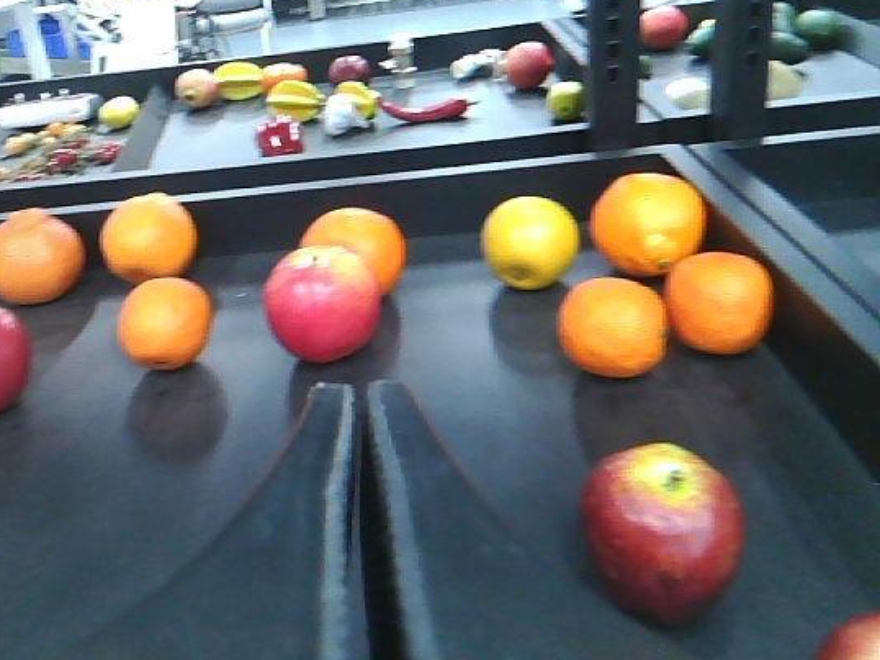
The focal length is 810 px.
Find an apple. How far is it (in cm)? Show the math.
Location: (663, 524)
Endpoints: (593, 554), (741, 511)
Apparent span = √((741 − 593)² + (554 − 511)²) = 154 px
Physical span ≈ 7.1 cm
Depth = focal length × physical span ÷ apparent span = 810 × 7.1 ÷ 154 = 37.3 cm
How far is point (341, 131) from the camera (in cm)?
128.6
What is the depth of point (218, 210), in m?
0.885
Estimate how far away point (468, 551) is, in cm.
7.5
